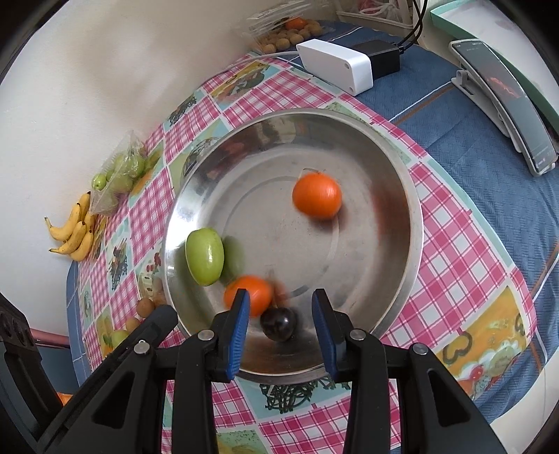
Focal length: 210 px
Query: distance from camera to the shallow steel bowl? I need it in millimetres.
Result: 131 mm
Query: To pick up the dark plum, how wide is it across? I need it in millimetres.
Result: 29 mm
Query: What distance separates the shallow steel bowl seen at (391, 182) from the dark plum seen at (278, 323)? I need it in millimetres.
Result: 130 mm
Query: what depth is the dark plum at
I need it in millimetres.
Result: 148 mm
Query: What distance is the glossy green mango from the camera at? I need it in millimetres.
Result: 178 mm
